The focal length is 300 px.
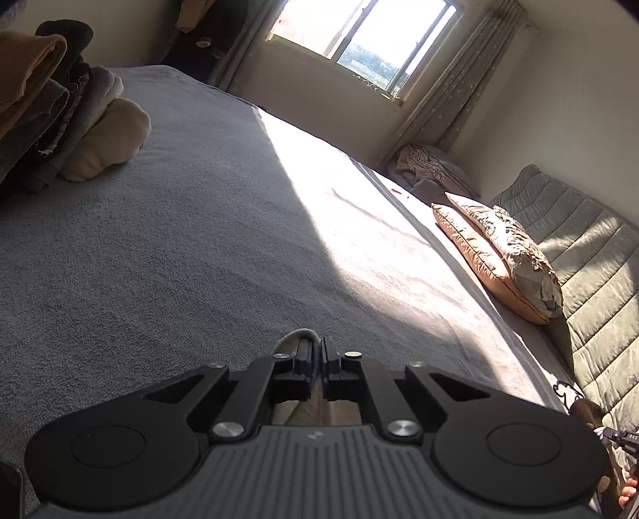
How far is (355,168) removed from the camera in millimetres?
1274

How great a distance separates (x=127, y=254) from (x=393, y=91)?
266.6 cm

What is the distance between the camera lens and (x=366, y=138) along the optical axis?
2.33 m

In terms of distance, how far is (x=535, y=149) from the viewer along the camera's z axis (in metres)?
1.45

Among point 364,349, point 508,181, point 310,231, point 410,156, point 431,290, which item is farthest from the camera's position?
point 410,156

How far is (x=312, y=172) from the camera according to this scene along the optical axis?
0.84m

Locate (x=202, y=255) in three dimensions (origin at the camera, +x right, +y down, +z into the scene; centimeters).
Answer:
(-12.6, -1.7, 31.8)

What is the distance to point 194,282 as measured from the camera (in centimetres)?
28.1

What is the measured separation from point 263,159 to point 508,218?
90.9cm

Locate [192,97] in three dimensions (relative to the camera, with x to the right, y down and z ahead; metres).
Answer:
(-0.460, -0.652, 0.911)

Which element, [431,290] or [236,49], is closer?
[431,290]

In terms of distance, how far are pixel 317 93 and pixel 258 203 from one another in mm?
2094

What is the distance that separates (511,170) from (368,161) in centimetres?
119.6

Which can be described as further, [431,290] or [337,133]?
[337,133]

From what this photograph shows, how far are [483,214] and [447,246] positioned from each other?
0.22m

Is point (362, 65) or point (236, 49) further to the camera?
point (362, 65)

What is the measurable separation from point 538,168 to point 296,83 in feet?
6.17

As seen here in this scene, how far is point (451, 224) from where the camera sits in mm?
1155

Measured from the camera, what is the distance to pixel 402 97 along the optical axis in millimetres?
2159

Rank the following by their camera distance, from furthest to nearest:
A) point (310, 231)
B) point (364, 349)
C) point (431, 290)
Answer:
point (431, 290) > point (310, 231) > point (364, 349)

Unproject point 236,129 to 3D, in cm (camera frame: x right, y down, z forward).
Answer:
(-24.1, -43.8, 82.6)

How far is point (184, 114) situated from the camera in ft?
2.29

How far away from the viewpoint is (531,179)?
1.34 m
